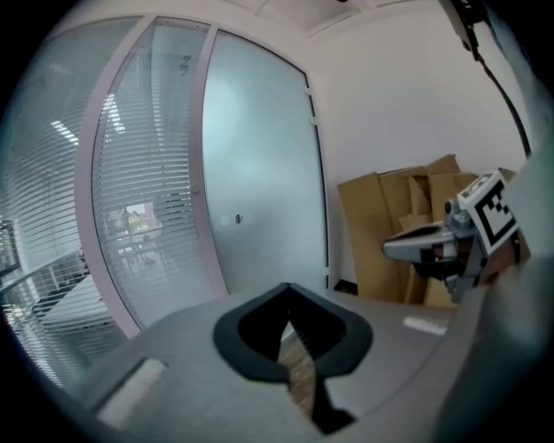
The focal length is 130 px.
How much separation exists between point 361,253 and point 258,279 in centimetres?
69.2

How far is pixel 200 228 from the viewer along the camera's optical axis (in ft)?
1.448

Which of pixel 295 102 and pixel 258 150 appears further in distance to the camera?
pixel 295 102

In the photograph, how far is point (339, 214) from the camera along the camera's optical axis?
3.630ft

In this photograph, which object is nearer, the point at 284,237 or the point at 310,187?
the point at 284,237

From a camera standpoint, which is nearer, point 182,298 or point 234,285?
point 182,298

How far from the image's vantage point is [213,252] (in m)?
0.469

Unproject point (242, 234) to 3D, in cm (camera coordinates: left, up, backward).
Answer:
(17.8, -7.1, -58.2)

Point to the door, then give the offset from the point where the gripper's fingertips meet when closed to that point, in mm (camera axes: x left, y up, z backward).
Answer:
(260, 173), offset (115, 280, -516)

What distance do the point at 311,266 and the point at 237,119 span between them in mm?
1039

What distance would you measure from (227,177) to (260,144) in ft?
0.857

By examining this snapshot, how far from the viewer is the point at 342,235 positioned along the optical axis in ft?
3.809

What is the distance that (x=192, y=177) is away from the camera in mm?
413

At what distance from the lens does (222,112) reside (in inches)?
18.41

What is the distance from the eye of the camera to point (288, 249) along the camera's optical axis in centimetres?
78.2

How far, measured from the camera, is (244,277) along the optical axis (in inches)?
23.37

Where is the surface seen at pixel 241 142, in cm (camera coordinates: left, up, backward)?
(18.7, 36.2, -54.9)

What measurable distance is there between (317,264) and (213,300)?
78.6 cm
